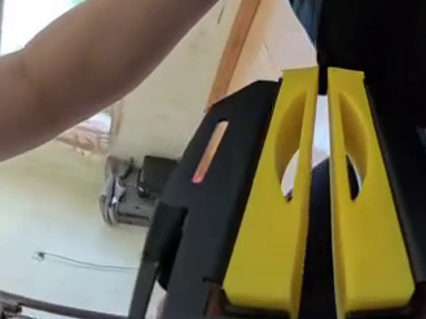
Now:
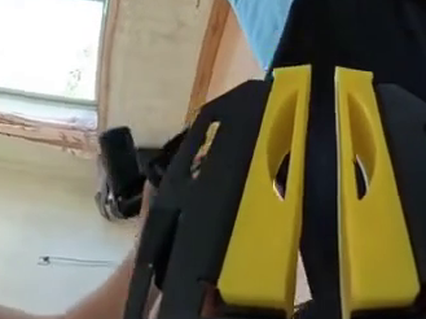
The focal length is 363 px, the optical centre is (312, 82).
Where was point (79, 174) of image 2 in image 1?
[86, 176]
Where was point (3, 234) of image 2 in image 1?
[1, 224]
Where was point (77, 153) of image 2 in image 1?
[86, 154]
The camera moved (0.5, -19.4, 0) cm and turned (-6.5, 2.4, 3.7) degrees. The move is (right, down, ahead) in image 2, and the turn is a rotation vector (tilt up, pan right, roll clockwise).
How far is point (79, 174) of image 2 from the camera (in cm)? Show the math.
Match in image 1: (86, 176)
Lens distortion: too large to triangulate
Estimated depth ~ 327.6 cm
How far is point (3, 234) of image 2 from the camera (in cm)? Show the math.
Match in image 1: (1, 224)
Lens distortion: too large to triangulate
Estimated depth ~ 238.7 cm
